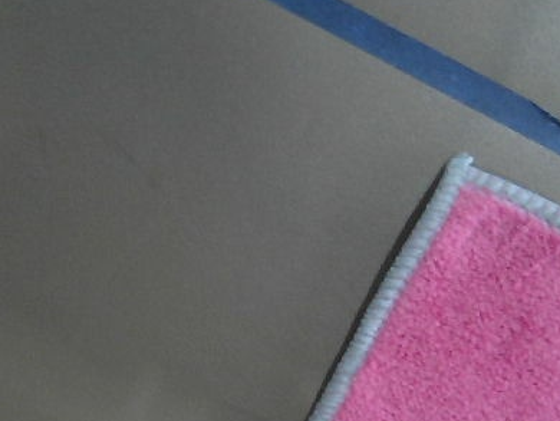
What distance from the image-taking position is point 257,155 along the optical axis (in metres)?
0.202

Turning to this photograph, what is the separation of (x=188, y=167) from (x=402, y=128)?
6.5cm

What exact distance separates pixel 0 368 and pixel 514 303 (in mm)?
154

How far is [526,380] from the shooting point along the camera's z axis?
19.8 cm

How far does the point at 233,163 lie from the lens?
20.1 cm

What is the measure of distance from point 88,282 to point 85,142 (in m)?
0.042

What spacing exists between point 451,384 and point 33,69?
15.5 centimetres

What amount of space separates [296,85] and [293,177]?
27 mm

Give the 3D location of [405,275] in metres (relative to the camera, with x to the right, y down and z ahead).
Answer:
(0.037, 0.019, 0.199)

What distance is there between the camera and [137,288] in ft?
0.647

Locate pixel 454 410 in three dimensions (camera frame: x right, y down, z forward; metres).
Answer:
(0.052, 0.059, 0.196)

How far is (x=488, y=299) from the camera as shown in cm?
20.0

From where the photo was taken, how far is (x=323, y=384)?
19.9 centimetres

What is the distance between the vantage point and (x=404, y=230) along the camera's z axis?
20.2 cm

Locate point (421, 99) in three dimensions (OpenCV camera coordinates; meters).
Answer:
(0.042, -0.033, 0.205)

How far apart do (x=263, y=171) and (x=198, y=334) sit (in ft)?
0.172

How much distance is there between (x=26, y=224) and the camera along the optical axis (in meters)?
0.197

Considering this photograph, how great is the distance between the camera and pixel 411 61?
0.206 metres
